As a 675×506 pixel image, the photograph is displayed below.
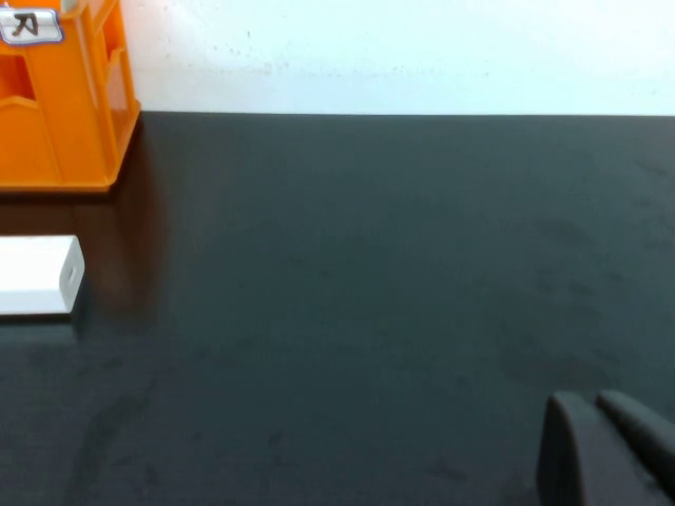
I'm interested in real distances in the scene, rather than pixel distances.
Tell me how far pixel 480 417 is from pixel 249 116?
14.20 inches

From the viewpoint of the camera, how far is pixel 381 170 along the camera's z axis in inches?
20.99

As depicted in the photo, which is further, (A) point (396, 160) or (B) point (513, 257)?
(A) point (396, 160)

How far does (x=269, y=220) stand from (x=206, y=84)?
0.178 metres

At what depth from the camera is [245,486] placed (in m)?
0.310

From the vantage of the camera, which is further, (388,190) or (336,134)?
(336,134)

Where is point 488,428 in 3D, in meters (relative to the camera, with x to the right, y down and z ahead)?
(0.082, 0.086, 0.343)

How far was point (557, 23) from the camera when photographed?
0.580 m

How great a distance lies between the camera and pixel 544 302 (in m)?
0.421

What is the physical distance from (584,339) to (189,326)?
242 millimetres

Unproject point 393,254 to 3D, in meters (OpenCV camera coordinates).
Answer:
(0.042, -0.009, 0.451)

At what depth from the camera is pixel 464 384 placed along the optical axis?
365 mm

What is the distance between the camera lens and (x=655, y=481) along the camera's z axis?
0.088m

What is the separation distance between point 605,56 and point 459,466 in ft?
1.478

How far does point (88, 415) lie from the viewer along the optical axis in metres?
0.335

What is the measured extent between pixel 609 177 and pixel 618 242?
0.095 m

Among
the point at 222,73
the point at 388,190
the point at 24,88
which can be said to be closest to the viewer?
the point at 24,88

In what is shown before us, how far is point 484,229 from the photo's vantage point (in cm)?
47.9

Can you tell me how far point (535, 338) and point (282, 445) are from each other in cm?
17.1

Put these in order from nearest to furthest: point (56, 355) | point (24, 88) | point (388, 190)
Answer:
1. point (56, 355)
2. point (24, 88)
3. point (388, 190)

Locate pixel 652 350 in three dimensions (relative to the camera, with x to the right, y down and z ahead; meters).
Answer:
(0.193, 0.051, 0.393)

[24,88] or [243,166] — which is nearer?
[24,88]

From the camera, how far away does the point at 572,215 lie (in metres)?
0.499
